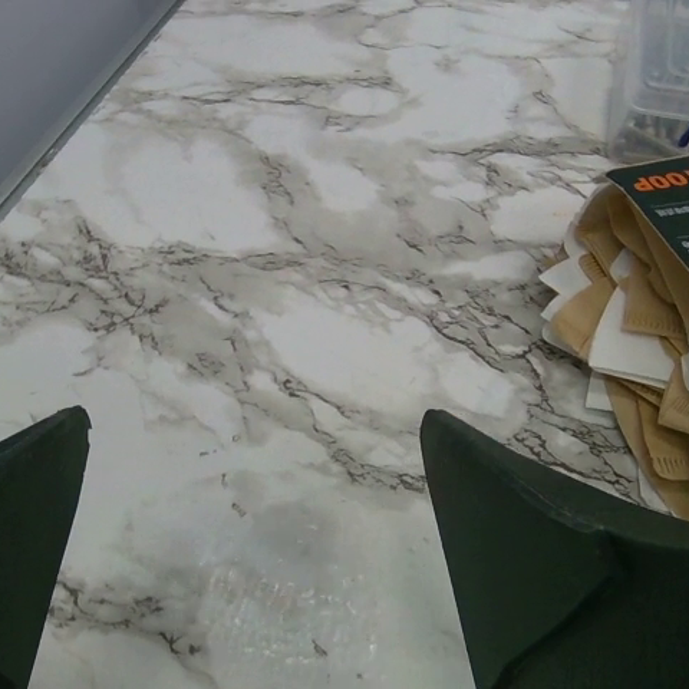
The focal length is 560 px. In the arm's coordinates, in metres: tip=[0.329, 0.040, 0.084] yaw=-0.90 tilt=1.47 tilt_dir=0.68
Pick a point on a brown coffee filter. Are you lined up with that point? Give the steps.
Brown coffee filter: at (683, 415)
Going straight down, the gripper lands at: (265, 509)
Gap right in the image ≈ 0.140 m
Gap up in the image ≈ 0.018 m
Image right, in the arm's axes = (cos(yaw), sin(yaw)) = (cos(-0.90), sin(-0.90)) = (0.622, -0.783)
Image up, in the arm's axes = (-sin(yaw), cos(yaw)) = (0.783, 0.622)
Move = gap right · image right + gap up · image up = 0.140 · (0.622, -0.783) + 0.018 · (0.783, 0.622) = (0.101, -0.098) m
Goal = tip + move = (0.329, 0.040) + (0.101, -0.098) = (0.430, -0.058) m
Distance to move = √(0.101² + (-0.098)²) = 0.141 m
Lined up (within 0.02 m)? 0.141 ≥ 0.02, so no
